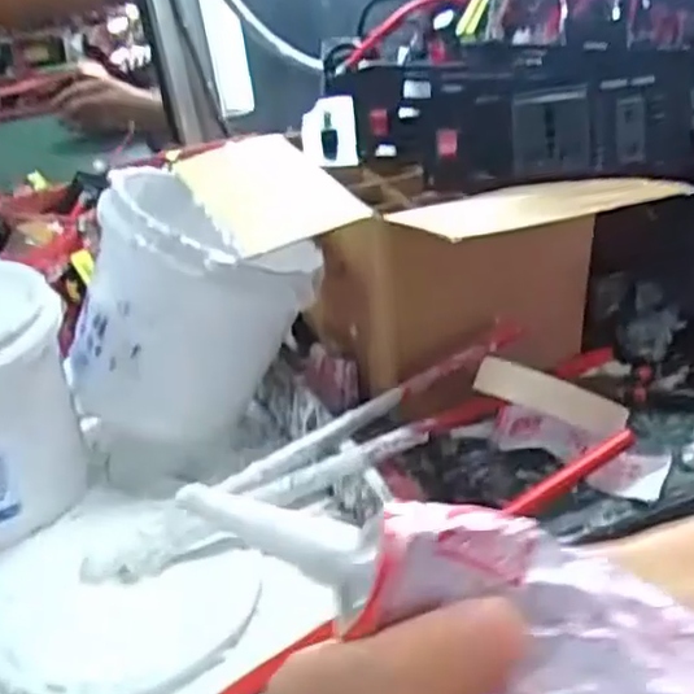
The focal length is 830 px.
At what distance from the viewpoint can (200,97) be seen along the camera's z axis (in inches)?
31.53

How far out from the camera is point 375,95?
491mm

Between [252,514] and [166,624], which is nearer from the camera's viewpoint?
[252,514]

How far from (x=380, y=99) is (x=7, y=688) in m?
0.360

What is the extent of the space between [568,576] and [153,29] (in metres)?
0.746

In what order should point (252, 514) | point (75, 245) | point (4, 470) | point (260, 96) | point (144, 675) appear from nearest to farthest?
point (252, 514) → point (144, 675) → point (4, 470) → point (75, 245) → point (260, 96)

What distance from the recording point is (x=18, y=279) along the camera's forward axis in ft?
1.539

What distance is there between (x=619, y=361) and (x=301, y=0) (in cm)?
57.9

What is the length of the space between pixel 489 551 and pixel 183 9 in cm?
70.5

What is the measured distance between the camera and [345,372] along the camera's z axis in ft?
1.690

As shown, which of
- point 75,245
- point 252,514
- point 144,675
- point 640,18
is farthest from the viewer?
point 75,245

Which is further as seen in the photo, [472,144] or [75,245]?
[75,245]

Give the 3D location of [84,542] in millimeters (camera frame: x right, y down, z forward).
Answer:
(-135, 102, 431)

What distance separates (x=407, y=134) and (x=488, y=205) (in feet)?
0.294

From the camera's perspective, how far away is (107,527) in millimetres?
440

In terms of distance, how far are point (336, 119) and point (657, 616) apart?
16.63 inches

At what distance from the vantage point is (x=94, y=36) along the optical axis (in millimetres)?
1507

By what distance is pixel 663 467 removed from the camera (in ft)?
1.441

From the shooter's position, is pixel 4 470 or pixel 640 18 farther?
pixel 640 18

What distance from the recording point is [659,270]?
0.579 metres

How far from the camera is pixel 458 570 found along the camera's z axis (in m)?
0.136

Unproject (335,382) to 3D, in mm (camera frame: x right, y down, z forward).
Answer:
(-7, 22, 516)

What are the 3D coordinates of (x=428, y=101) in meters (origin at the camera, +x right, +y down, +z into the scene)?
(0.047, -0.140, 0.481)
